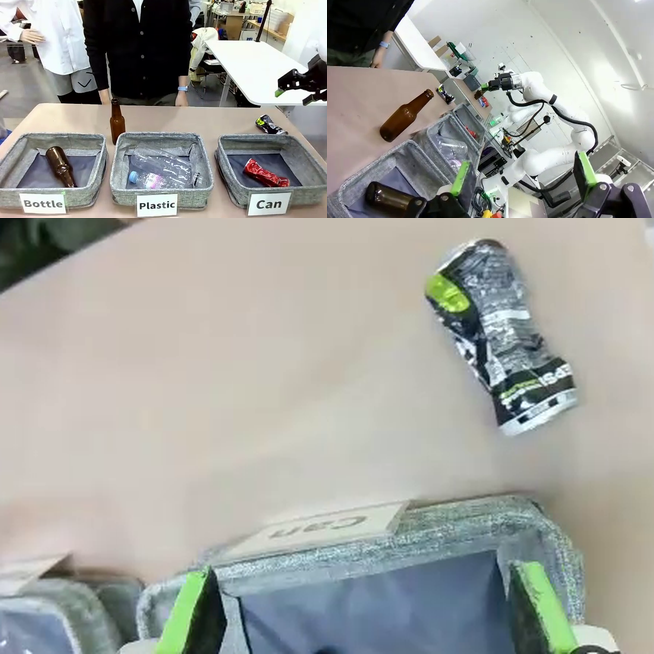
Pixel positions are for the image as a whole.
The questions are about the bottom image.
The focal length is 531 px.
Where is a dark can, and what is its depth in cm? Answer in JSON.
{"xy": [500, 336], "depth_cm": 32.1}
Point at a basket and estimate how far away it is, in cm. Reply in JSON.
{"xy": [468, 521], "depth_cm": 29.1}
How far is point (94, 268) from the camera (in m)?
0.462
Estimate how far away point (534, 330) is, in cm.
32.8
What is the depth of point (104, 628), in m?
0.375
